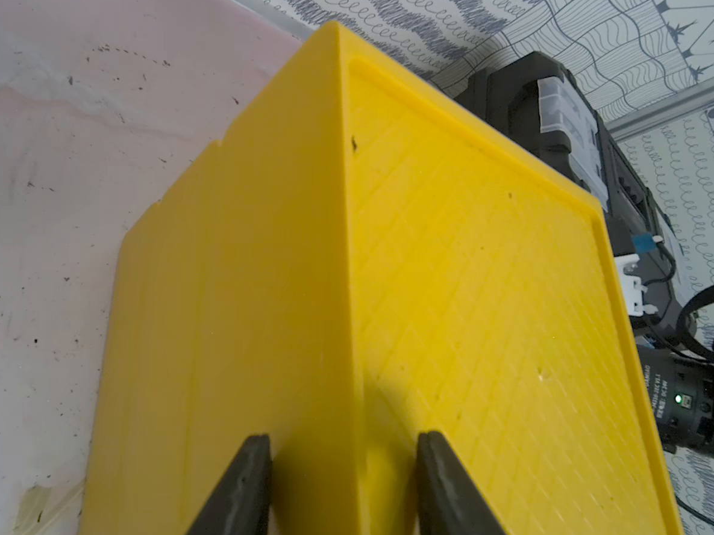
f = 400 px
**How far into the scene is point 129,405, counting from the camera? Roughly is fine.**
It's 19cm away.

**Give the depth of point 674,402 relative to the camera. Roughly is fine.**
I'd say 28cm.

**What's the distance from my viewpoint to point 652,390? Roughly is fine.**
28cm, roughly.

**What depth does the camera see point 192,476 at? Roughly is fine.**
13cm or so.

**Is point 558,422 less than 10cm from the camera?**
Nope.

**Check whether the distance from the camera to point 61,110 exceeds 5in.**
Yep.

